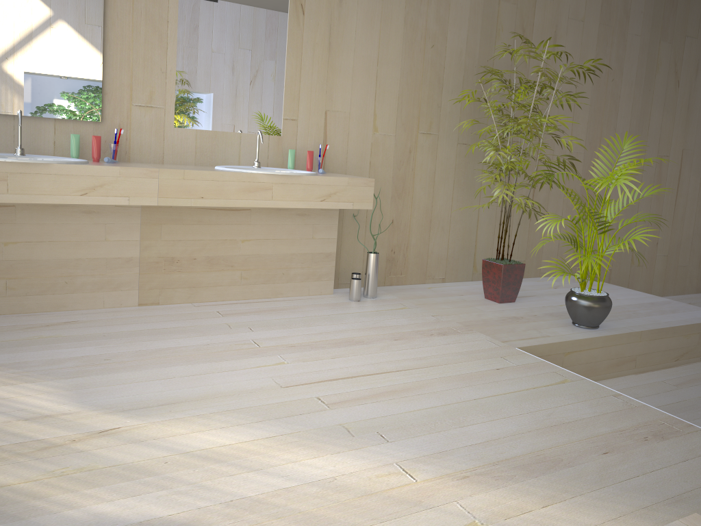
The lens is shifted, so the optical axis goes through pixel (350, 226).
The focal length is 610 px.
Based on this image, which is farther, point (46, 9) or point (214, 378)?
point (46, 9)

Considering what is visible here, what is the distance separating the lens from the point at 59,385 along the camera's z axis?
220 cm

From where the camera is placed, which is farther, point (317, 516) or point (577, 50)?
point (577, 50)

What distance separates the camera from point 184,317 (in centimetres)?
316

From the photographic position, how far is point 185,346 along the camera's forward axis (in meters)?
2.72

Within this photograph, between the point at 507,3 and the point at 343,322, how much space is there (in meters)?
2.72

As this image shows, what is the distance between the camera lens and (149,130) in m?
3.33

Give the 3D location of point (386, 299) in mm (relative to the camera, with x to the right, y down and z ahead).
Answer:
(229, 466, 3867)

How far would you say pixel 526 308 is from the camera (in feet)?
12.8

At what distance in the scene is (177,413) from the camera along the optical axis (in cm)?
205

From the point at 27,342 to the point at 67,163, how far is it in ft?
2.62

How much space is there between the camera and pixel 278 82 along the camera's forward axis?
366cm

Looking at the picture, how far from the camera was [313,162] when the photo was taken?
12.6ft

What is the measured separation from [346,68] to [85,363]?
2.36 meters

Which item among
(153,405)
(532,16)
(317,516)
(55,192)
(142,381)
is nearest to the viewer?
(317,516)

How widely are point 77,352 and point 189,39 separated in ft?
5.87

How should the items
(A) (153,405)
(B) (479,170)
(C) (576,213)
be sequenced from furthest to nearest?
1. (C) (576,213)
2. (B) (479,170)
3. (A) (153,405)

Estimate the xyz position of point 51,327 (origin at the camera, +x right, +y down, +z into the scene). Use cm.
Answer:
(-141, 47, 286)

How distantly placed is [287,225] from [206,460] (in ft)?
6.67

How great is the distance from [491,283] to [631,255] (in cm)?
228

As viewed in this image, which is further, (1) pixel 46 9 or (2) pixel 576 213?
(2) pixel 576 213

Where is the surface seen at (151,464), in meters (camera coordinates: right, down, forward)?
(-0.56, 0.67, 1.72)

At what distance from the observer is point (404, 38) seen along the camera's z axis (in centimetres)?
405
